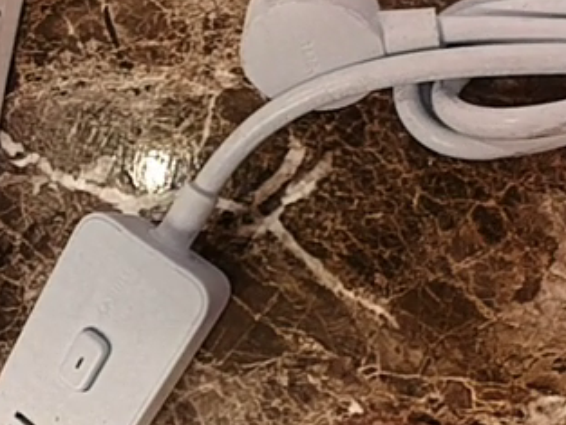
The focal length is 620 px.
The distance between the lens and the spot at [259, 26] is 14 centimetres.
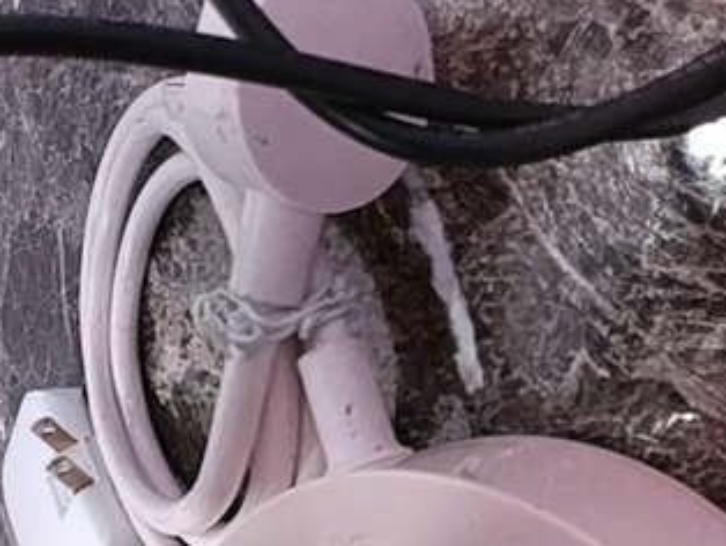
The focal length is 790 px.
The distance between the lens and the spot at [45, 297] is 24 centimetres.
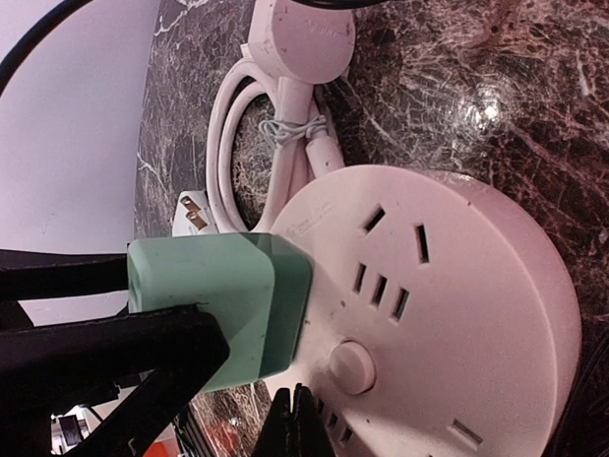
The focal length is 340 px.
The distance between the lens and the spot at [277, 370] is 9 centimetres.
